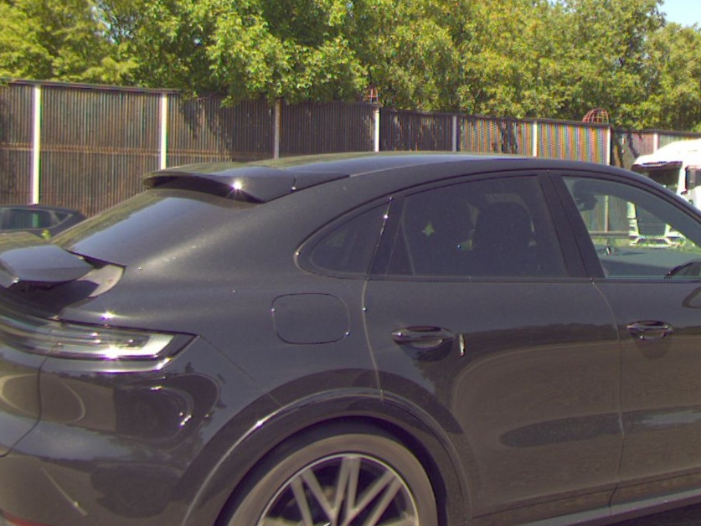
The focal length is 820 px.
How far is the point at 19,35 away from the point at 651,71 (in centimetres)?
3206

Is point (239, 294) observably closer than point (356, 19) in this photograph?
Yes

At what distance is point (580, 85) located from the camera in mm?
37941

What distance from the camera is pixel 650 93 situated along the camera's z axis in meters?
41.8

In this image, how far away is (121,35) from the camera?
30457 millimetres

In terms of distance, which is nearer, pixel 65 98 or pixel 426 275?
pixel 426 275

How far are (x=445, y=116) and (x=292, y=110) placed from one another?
7302 mm

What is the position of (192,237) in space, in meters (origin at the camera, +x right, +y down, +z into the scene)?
(-0.49, -0.08, 2.57)

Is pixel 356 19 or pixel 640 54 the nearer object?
pixel 356 19

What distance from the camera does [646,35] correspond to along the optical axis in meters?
44.9

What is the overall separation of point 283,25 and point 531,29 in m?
13.5

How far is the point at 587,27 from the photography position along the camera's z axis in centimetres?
3809

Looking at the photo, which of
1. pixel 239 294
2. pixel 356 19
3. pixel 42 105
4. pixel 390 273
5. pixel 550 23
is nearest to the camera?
pixel 239 294

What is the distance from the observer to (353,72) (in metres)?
29.8

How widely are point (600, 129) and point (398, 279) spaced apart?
1421 inches

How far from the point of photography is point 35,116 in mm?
26524

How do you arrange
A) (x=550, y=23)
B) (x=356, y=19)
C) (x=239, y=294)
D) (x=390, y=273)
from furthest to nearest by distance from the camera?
1. (x=550, y=23)
2. (x=356, y=19)
3. (x=390, y=273)
4. (x=239, y=294)

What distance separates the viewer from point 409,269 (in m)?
3.50

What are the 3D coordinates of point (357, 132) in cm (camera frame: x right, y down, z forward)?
(29, -470, 3073)

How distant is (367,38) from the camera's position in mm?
33188

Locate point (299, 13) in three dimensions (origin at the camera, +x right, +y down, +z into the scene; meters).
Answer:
(-1.79, -8.43, 28.57)

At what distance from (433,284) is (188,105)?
26539 millimetres

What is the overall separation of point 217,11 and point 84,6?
15.5ft
